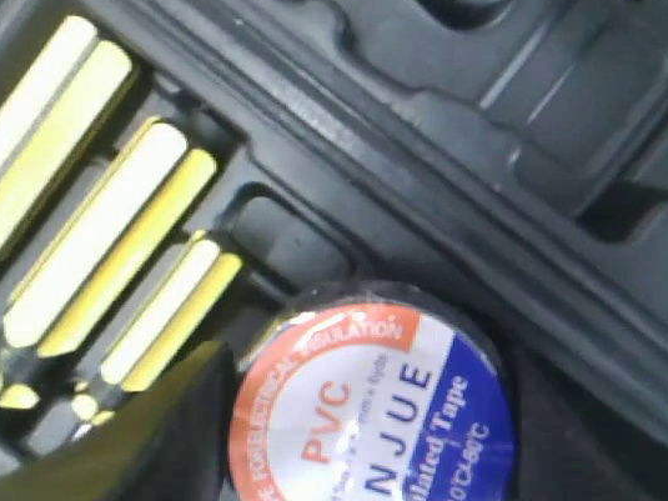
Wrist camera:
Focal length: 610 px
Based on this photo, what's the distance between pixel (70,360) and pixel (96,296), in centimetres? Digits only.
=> 1.9
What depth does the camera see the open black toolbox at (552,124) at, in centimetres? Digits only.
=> 15.1
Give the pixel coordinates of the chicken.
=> not in the image
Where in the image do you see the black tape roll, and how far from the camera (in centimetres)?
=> (363,430), 10.6 cm
